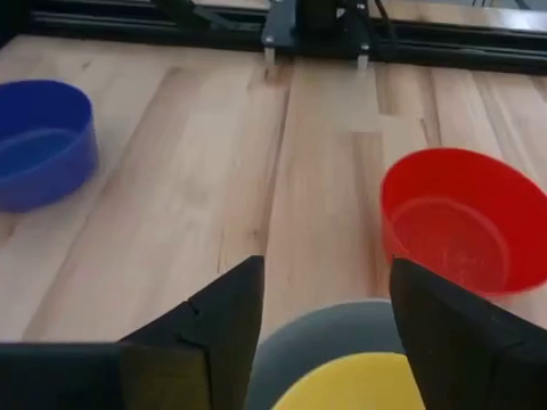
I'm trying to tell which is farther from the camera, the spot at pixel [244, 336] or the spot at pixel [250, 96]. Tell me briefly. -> It's the spot at pixel [250, 96].
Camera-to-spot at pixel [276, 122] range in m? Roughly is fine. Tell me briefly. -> Roughly 0.35 metres from the viewpoint.
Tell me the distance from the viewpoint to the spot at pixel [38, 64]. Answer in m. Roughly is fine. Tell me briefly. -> Roughly 0.41 metres from the viewpoint.
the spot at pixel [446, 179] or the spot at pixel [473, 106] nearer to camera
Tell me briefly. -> The nearer one is the spot at pixel [446, 179].
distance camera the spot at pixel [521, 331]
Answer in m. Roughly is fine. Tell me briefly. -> The depth is 0.06 metres.
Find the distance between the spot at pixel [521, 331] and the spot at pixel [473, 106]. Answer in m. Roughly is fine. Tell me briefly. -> Around 0.37 metres, point to point.
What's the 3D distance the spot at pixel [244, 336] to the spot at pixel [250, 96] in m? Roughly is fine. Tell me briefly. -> Approximately 0.33 metres.
